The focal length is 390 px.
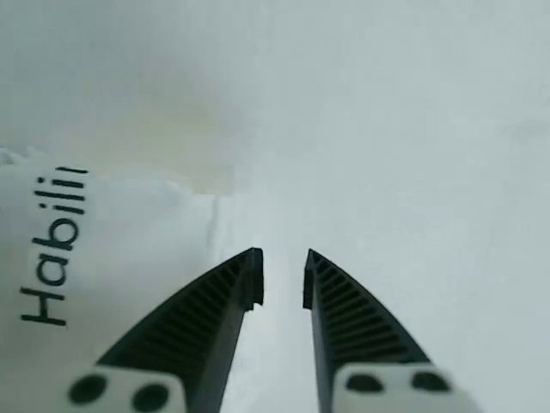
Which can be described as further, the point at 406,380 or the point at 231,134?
the point at 231,134

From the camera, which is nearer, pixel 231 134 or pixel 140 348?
pixel 140 348

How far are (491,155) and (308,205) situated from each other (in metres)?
0.09

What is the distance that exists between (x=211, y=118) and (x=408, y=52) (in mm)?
93

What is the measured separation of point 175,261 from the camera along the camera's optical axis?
0.613 ft

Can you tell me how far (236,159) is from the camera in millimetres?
181

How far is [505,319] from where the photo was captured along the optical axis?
0.644ft

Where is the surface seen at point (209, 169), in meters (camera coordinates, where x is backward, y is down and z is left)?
(-0.182, -0.018, 0.035)

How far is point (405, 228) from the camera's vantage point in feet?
0.62

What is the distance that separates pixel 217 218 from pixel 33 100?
98mm

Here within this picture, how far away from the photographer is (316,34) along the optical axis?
171 millimetres

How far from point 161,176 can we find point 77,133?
0.137ft

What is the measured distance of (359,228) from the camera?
0.19m

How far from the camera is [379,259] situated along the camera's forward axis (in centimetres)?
19.0

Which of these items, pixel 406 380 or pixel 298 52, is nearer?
pixel 406 380

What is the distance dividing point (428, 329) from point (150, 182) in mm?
154

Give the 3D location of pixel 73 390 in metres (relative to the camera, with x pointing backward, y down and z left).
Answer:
(-0.071, 0.034, 0.039)

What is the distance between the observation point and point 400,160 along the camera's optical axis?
18.2cm

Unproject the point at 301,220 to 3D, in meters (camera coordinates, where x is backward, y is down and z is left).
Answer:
(-0.187, 0.007, -0.008)

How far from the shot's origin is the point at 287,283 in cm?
19.3

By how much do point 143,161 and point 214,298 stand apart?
0.10 metres
